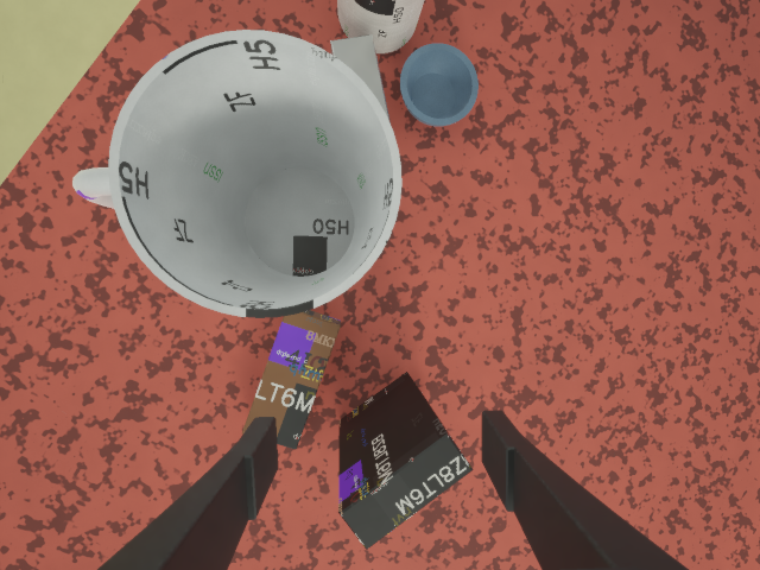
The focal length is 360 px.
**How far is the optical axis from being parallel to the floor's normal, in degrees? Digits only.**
7

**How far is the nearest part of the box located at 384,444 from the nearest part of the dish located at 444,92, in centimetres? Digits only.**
16.5

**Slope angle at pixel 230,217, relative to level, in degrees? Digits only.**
86

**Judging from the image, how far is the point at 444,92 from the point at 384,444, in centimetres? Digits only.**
22.7

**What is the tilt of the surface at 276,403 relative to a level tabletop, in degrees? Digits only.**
0

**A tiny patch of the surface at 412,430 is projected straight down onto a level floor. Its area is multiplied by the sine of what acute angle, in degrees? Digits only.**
0

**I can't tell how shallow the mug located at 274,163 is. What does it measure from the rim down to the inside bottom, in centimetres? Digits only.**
12.1

